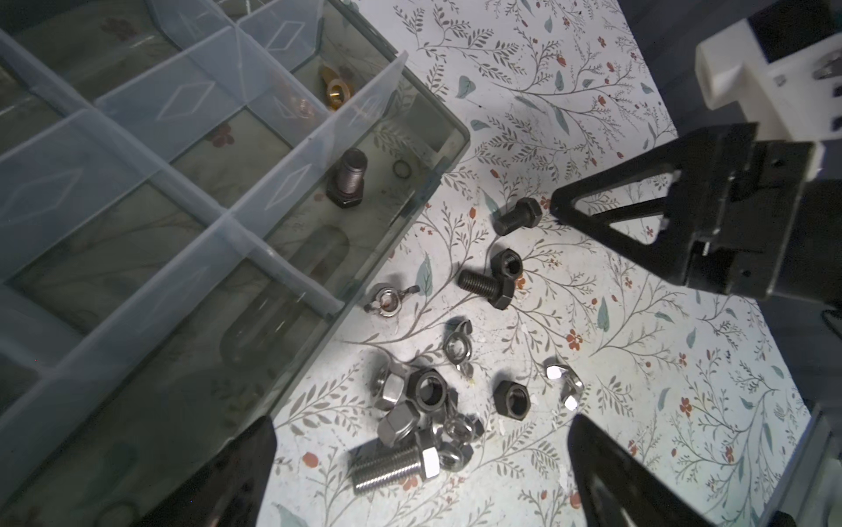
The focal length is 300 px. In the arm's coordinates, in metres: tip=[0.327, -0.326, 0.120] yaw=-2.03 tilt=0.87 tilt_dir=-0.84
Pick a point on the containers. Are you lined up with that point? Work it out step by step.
Containers: at (291, 182)
Spot straight below the gripper: (356, 400)
Gap right in the image: about -0.051 m
Gap up in the image: about 0.108 m
Image right, in the arm's axes = (cos(yaw), sin(yaw)) = (cos(-2.03), sin(-2.03)) = (-0.443, -0.896)
Image up, in the arm's axes = (-sin(yaw), cos(yaw)) = (0.896, -0.443)
Move = gap right * image right + gap up * image up = -0.051 * (-0.443, -0.896) + 0.108 * (0.896, -0.443) = (0.119, -0.002) m
Goal = tip + move = (0.327, -0.326) + (0.119, -0.002) = (0.446, -0.328) m
Length of the move = sqrt(0.119^2 + (-0.002)^2) = 0.119 m
Lined up (within 0.02 m)? 0.119 >= 0.02, so no
